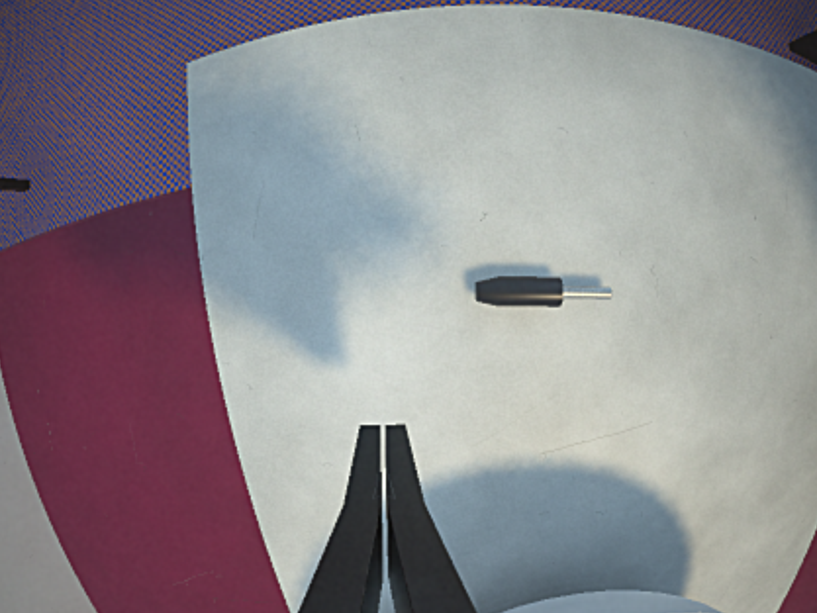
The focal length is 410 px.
> The plug @ (x=533, y=292) is how far from the camera? (Unit: m)
About 0.115 metres.
> vertical distance from gripper axis to the plug @ (x=533, y=292) (gripper frame)? (Unit: m)
Up: 0.030 metres.
> Sideways, where's the spot at pixel (x=737, y=85) compared to the fingertips? (Unit: m)
Right: 0.138 metres.
> tcp to the spot at pixel (x=737, y=85) along the approach axis, how far
(Unit: m)
About 0.054 metres.
> In the left-right direction, how far is the plug @ (x=533, y=292) from the fingers? (Unit: m)
Right: 0.044 metres.
> Tell me the sideways offset of the spot at pixel (x=669, y=414) relative to the end effector. (Unit: m)
Right: 0.106 metres.
> What's the spacing between the jaw tips and the spot at pixel (x=106, y=361)? (Unit: m)
About 0.129 metres.
